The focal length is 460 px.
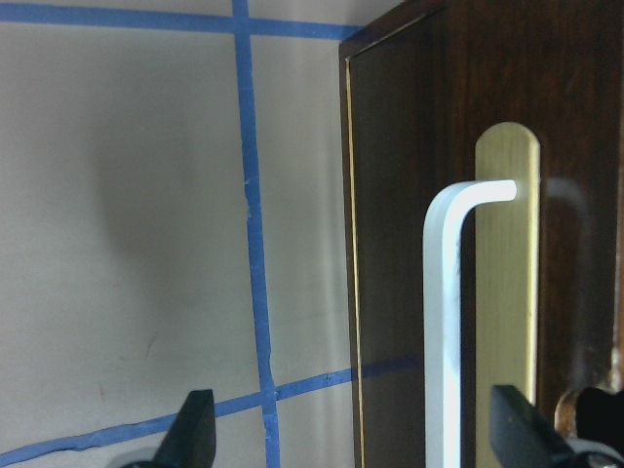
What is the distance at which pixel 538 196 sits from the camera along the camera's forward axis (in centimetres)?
16.6

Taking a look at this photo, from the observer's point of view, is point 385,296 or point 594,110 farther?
point 385,296

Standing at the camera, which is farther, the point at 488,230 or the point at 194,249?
the point at 194,249

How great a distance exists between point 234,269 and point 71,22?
0.170m

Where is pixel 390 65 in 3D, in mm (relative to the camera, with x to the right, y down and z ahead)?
(39, -93, 255)

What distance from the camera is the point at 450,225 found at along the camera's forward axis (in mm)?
169

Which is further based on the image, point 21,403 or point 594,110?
point 21,403

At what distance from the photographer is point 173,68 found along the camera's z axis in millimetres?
270

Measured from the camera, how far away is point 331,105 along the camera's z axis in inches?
12.31

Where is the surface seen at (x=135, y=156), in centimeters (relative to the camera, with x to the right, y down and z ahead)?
(-11.0, -4.5, 27.1)

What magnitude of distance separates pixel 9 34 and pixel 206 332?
0.668 feet

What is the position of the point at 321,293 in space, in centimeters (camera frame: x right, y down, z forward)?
(0.1, 4.5, 33.4)

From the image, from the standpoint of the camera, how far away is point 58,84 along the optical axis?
9.82 inches

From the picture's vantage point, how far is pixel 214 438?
136mm

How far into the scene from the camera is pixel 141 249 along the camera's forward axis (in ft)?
0.922

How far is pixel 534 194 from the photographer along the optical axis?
0.544 ft

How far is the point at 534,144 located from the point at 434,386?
3.97 inches

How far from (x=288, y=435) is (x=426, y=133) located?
245mm

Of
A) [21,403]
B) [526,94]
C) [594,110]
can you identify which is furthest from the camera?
[21,403]

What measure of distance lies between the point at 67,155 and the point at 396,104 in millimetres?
187

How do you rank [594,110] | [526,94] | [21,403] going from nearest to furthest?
[594,110] → [526,94] → [21,403]

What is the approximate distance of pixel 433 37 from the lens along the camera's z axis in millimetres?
215

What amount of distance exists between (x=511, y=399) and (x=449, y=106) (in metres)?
0.131
